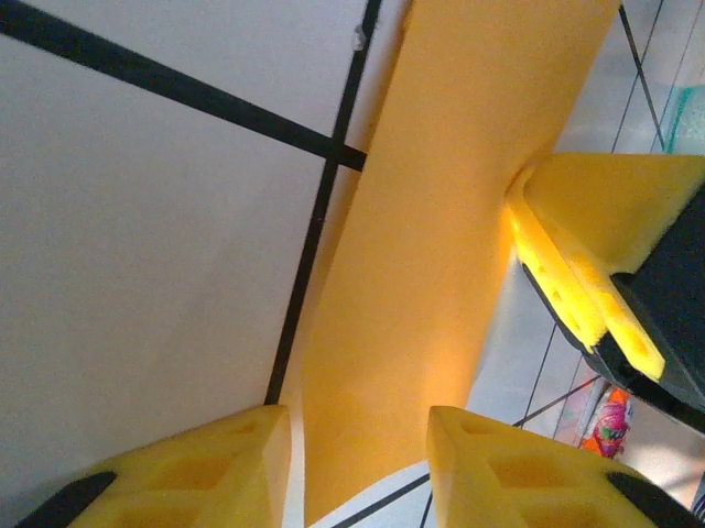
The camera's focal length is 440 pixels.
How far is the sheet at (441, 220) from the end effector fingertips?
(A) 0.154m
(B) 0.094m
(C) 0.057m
(C)
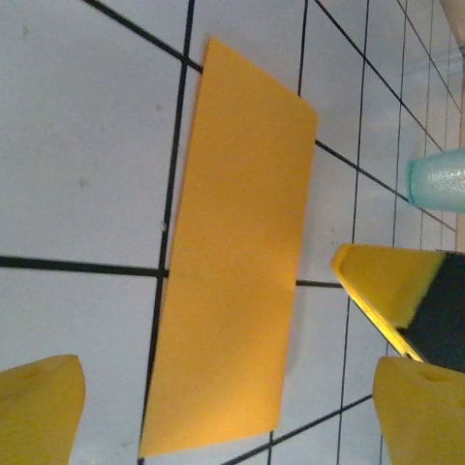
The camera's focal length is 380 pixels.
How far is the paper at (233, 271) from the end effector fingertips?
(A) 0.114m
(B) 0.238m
(A)
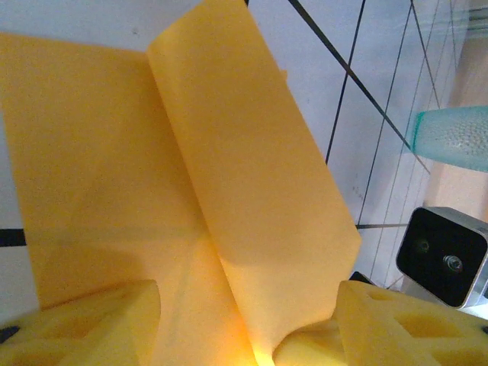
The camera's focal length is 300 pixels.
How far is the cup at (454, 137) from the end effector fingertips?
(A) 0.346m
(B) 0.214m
(A)
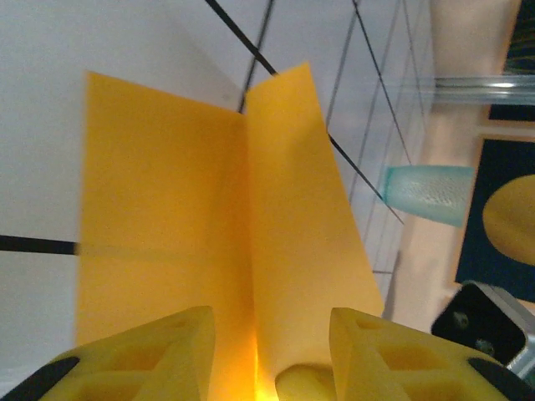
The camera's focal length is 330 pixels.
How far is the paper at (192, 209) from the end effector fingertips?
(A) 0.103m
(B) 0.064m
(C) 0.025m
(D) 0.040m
(B)
